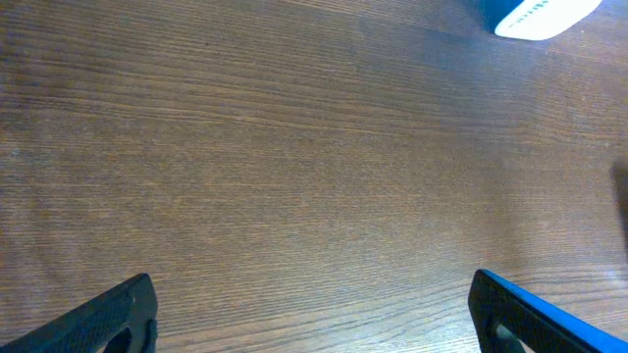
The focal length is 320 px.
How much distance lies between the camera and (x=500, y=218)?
0.308m

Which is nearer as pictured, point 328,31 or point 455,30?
point 328,31

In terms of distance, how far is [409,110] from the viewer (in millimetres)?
288

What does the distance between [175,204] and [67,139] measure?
0.077 meters

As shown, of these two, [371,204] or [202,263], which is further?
[371,204]

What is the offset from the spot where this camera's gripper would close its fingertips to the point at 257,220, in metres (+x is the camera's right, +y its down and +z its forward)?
(-0.041, -0.002, 0.138)

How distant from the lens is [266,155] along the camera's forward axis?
0.241m

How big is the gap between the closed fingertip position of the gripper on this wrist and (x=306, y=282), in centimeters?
15.2

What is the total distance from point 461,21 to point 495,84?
0.240 ft

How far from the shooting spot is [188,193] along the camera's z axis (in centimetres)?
22.0

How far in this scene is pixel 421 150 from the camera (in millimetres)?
287

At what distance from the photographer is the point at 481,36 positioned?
326mm

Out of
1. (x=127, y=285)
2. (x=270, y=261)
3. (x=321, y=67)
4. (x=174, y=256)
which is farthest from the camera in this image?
(x=321, y=67)

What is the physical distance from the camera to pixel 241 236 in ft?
0.750

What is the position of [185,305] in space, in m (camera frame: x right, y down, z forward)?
(-0.087, 0.086, 0.212)

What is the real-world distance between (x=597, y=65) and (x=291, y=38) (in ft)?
1.258

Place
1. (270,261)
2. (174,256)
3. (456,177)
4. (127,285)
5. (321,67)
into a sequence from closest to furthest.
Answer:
(127,285)
(174,256)
(270,261)
(321,67)
(456,177)

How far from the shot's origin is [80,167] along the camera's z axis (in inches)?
7.93

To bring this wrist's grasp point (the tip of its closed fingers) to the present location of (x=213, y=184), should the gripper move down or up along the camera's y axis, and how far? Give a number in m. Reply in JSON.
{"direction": "up", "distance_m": 0.028}

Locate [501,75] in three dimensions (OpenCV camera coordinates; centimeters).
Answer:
(19.5, -10.6, 33.0)

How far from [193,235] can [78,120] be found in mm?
105

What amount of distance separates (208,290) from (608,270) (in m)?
0.421

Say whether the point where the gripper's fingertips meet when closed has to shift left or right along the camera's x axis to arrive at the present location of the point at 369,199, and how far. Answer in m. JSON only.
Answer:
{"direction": "right", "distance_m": 0.046}

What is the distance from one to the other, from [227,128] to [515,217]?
286mm

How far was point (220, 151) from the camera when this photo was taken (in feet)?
0.756

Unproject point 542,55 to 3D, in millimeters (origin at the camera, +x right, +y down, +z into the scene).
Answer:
(255, -137, 353)

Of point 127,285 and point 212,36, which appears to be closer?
point 127,285
